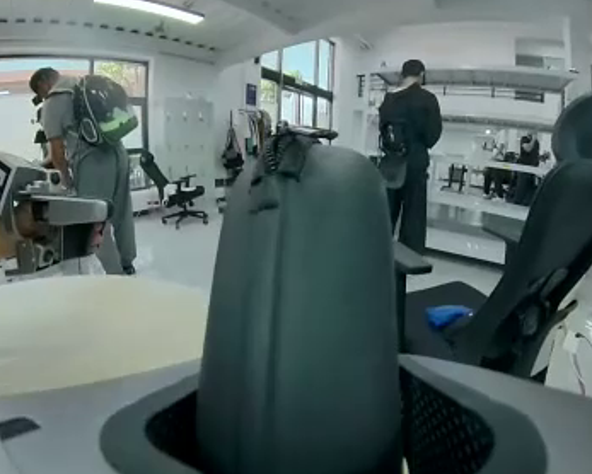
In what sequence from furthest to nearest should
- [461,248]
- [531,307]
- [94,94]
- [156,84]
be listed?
[156,84] > [461,248] > [94,94] > [531,307]

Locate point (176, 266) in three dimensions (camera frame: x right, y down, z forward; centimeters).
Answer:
(-110.3, 27.9, 227.7)

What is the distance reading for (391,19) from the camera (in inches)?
91.54

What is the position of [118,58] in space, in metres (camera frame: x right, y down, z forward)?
(-2.815, -2.726, 3.097)

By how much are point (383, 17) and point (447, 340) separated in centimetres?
341.3

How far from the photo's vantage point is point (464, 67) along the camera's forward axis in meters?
1.69

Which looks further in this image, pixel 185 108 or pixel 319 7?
pixel 185 108

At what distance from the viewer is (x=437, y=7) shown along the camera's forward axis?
6.420 feet

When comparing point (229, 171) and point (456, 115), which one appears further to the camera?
point (229, 171)

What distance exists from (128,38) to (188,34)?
0.94m

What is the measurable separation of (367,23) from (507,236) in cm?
313.0

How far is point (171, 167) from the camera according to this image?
3.93 metres

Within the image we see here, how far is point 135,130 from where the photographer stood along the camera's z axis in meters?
3.76

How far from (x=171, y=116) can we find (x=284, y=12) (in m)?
2.29

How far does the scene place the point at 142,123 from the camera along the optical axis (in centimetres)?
379.7

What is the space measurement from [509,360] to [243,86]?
574.1 centimetres

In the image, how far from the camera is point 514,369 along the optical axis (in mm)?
476

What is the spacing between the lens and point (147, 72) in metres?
3.54

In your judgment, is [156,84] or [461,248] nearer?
[461,248]

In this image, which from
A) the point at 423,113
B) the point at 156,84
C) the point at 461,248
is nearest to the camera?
the point at 423,113

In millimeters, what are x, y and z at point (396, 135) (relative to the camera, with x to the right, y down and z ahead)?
(706, -719, 1655)

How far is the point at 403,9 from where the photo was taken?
84.94 inches

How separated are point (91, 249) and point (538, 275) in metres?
0.79
